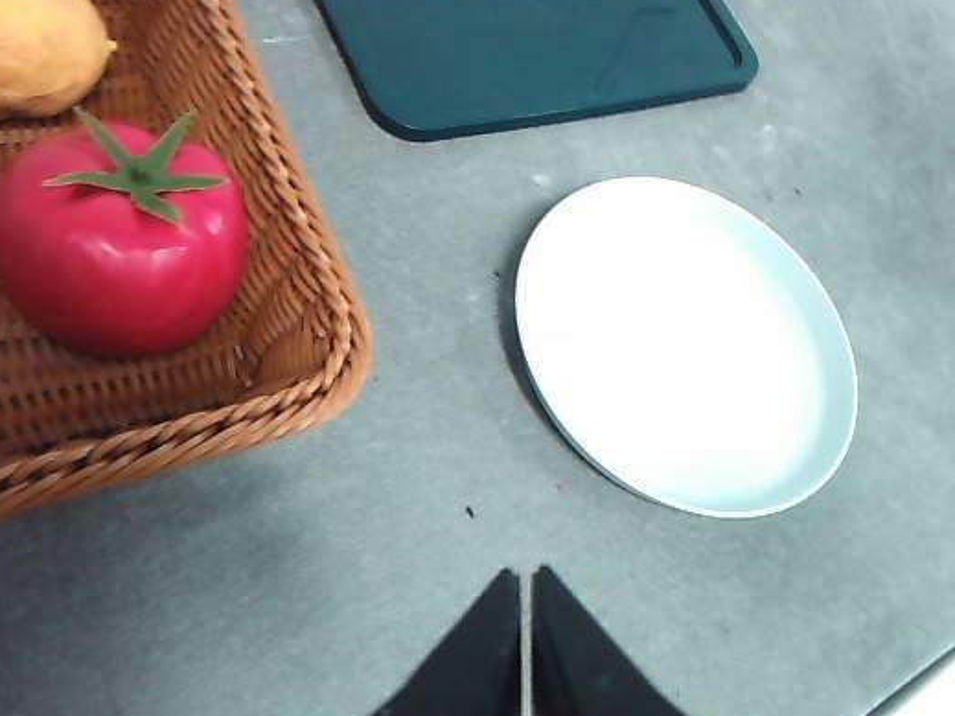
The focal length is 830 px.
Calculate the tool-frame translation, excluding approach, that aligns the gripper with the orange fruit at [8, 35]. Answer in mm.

It's 186 millimeters to the left and 85 millimeters up.

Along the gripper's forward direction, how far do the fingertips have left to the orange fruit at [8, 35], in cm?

Looks like 21.9 centimeters.

